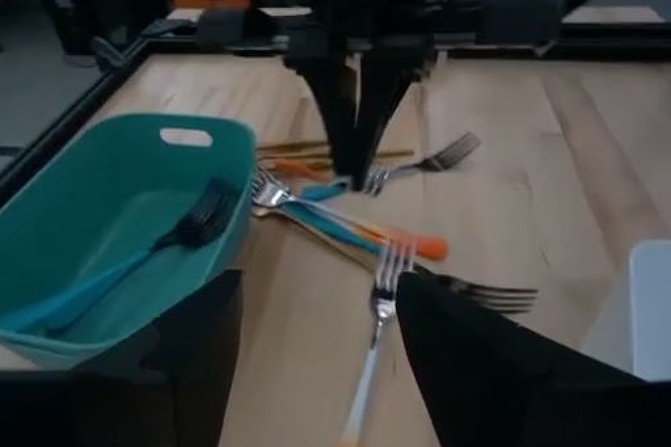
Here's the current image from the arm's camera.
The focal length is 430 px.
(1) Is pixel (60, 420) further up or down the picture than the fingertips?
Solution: down
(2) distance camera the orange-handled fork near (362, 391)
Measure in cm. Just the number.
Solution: 25.7
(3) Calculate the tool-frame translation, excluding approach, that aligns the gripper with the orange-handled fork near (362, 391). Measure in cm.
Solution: 3.4 right, 12.9 down
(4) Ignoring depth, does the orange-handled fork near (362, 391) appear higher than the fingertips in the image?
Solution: no
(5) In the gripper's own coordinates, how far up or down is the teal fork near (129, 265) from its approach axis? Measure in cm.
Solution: 8.7 down
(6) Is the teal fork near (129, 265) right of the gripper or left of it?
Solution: left
